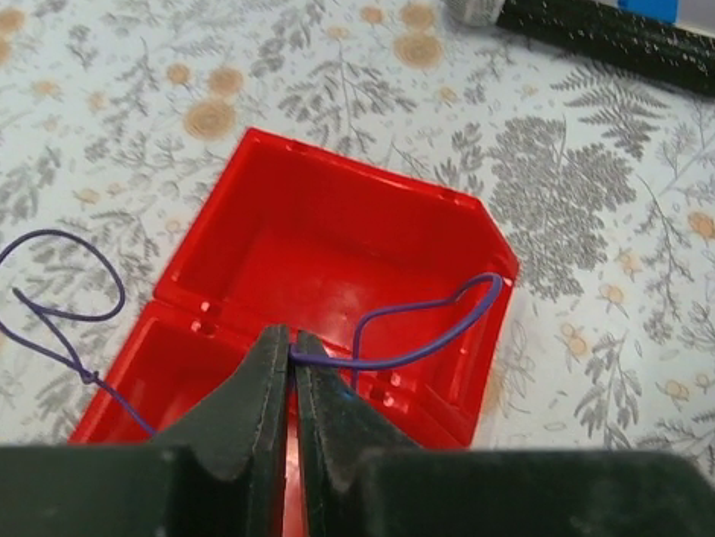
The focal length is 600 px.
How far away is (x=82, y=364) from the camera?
349 mm

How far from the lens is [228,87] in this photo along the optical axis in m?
0.46

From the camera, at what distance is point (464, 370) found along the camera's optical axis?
327 mm

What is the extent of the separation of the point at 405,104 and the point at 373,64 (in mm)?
48

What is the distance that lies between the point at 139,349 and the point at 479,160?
28.3cm

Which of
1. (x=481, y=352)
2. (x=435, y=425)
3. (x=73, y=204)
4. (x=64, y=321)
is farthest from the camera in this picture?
(x=73, y=204)

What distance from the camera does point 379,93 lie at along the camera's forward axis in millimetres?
471

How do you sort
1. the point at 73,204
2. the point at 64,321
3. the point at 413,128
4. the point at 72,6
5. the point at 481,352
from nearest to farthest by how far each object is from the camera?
the point at 481,352
the point at 64,321
the point at 73,204
the point at 413,128
the point at 72,6

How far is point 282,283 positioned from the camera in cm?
38.7

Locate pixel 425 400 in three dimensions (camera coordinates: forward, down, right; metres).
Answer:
(0.287, 0.063, 0.032)

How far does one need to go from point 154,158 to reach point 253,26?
6.09 inches

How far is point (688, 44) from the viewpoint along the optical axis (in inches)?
18.65

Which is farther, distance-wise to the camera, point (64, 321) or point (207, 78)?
point (207, 78)

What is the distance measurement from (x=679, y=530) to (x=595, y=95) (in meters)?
0.51

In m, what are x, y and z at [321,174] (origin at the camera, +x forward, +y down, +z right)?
(0.349, -0.055, -0.021)

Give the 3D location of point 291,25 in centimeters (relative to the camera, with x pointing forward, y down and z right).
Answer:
(50.0, -20.5, -5.6)

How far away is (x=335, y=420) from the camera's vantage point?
3.49 inches

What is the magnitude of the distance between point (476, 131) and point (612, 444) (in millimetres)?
237

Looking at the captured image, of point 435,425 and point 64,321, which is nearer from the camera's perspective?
point 435,425

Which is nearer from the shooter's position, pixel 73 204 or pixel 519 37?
pixel 73 204

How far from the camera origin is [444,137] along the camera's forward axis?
0.46 meters

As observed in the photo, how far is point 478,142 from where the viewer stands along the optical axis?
1.497 ft

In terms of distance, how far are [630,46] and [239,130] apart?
308 millimetres
